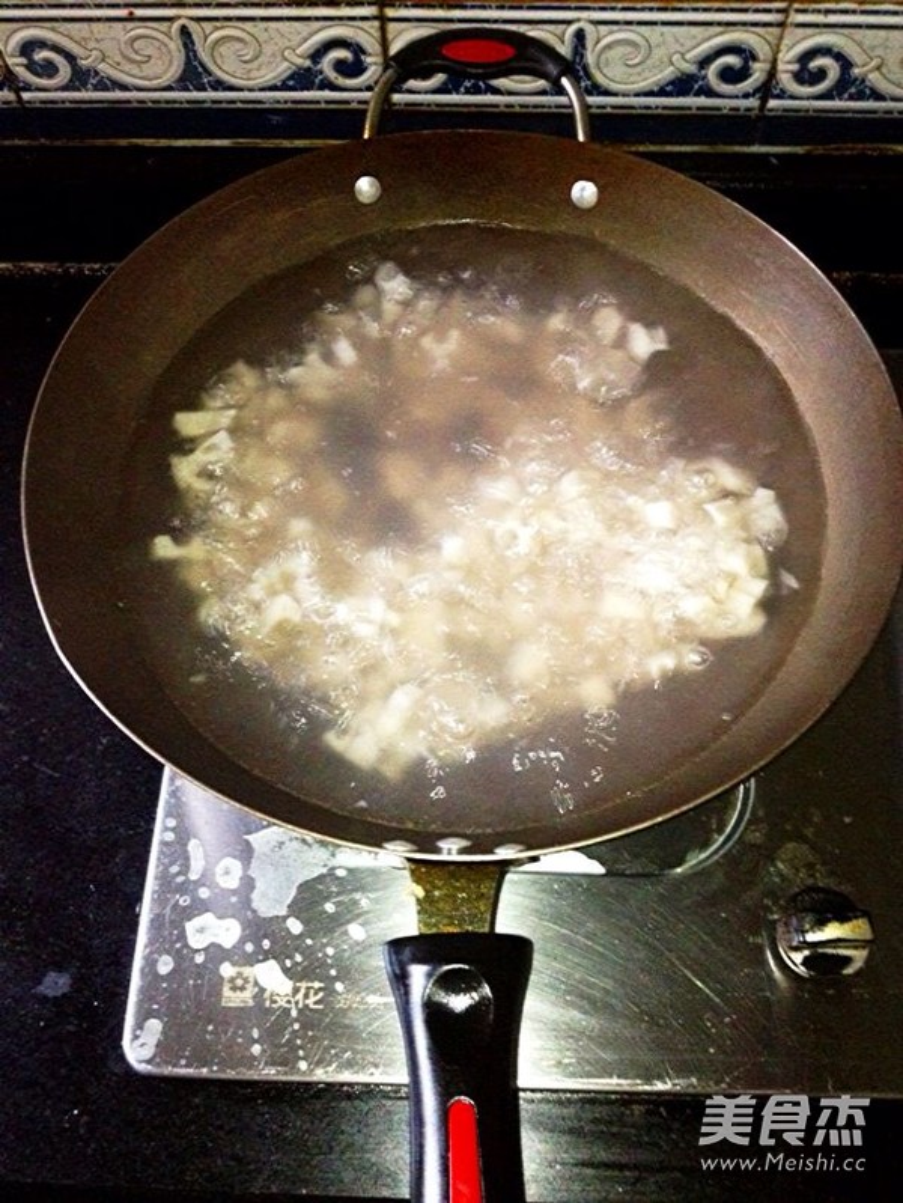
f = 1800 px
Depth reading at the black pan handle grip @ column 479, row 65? It's roughly 833 mm from the lens.
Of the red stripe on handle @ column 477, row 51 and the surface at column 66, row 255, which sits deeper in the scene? The surface at column 66, row 255, it's more distant.
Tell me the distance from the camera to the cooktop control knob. 778 mm, roughly.
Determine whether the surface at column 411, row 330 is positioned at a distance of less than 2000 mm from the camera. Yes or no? Yes
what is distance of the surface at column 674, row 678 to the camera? Depth: 792 mm.
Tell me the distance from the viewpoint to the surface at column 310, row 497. It's 837 mm away.
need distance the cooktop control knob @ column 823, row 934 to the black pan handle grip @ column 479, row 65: About 423 mm, straight-line.
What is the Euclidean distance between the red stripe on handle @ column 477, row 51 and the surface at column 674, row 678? They're about 316 mm apart.
